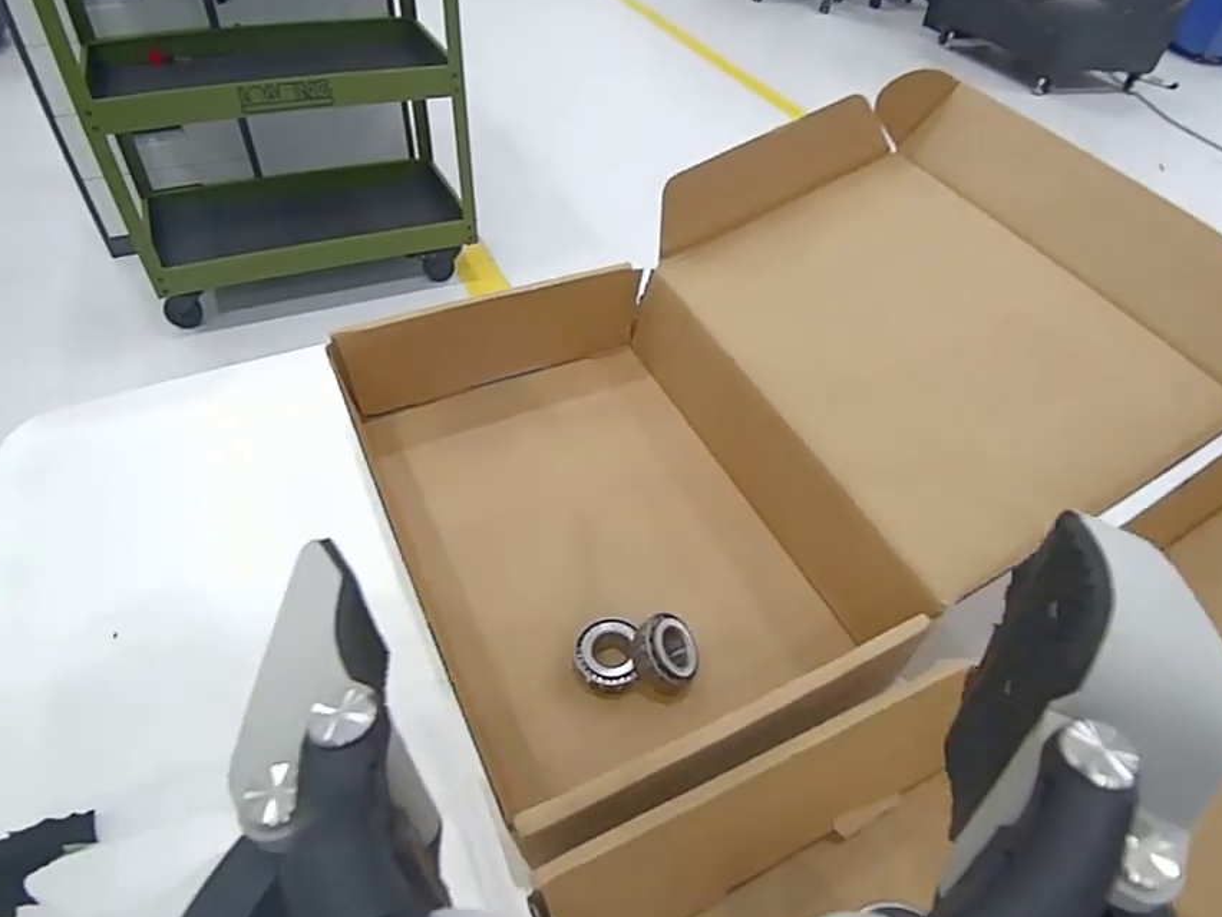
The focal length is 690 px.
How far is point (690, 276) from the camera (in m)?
0.464
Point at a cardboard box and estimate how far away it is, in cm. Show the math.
Pixel: (912, 329)
Endpoints: (423, 605), (1215, 234)
Size in the image = √((1215 - 423)² + (605 - 234)²) = 875 px
Real size ≈ 48.3 cm
Distance from the camera = focal length · real size / size in the image = 690 · 48.3 / 875 = 38.1 cm
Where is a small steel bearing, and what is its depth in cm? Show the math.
Pixel: (613, 635)
Endpoints: (606, 619), (606, 692)
Size in the image = 692 - 619 = 73 px
Real size ≈ 3.8 cm
Distance from the camera = focal length · real size / size in the image = 690 · 3.8 / 73 = 35.9 cm
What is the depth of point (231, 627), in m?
0.358
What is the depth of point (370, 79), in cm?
118.0
